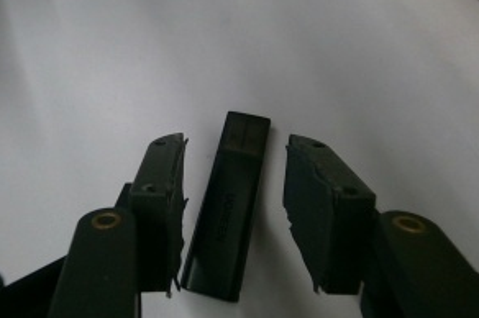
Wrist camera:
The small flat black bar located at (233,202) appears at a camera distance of 101 mm.
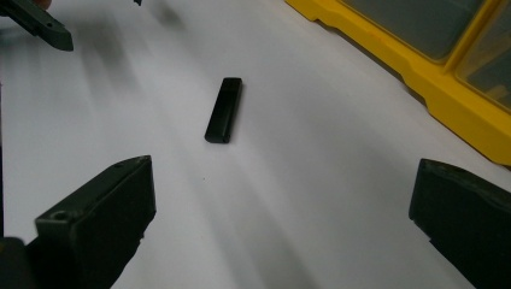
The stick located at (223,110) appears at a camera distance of 202 mm.
